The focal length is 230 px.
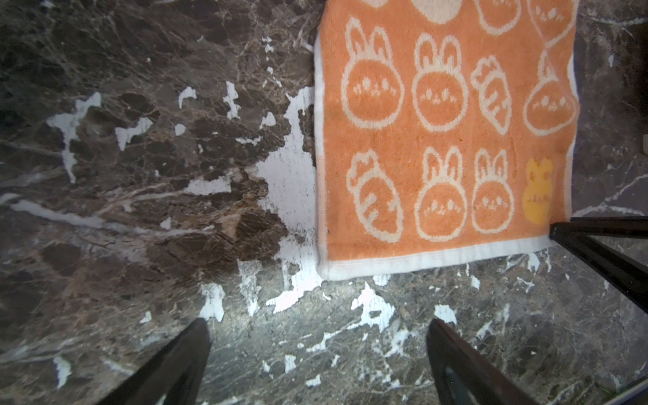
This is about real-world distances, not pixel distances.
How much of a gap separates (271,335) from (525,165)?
25.4 cm

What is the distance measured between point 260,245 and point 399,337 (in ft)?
0.431

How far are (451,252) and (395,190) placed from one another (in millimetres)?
73

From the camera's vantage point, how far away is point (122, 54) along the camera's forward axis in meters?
0.122

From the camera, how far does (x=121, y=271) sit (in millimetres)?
128

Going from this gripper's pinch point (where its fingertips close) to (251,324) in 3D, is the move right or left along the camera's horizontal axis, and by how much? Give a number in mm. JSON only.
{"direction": "left", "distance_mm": 41}

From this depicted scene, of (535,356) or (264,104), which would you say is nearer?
(264,104)

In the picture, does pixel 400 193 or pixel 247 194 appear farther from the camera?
pixel 400 193

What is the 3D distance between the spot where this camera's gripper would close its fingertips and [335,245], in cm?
7.1

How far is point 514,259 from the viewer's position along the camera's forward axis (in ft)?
0.694

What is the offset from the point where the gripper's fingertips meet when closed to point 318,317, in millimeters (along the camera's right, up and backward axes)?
(3, -26, -67)

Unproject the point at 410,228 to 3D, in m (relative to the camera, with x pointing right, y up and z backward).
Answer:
(0.074, -0.019, -0.175)

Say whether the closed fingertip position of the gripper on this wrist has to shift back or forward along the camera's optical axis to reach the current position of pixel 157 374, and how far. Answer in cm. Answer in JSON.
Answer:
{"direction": "back", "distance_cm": 2.7}

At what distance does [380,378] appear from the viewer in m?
0.179

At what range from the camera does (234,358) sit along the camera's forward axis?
147 mm

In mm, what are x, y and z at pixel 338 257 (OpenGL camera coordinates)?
(16, -36, -162)

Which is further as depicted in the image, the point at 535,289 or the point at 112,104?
the point at 535,289

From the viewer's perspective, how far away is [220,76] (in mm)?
136

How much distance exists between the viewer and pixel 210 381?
144 millimetres

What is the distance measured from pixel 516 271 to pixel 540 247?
0.035m

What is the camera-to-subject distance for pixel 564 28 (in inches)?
8.20

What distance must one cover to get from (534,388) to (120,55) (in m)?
0.425

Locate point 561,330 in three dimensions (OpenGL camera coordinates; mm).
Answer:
(255, -124, -235)

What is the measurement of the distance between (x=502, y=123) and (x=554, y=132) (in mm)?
67

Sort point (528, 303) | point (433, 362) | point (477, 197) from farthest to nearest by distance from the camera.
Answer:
1. point (528, 303)
2. point (477, 197)
3. point (433, 362)

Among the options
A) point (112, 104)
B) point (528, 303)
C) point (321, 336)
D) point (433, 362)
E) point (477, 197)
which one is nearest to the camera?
point (433, 362)

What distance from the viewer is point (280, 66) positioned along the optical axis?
0.473 ft
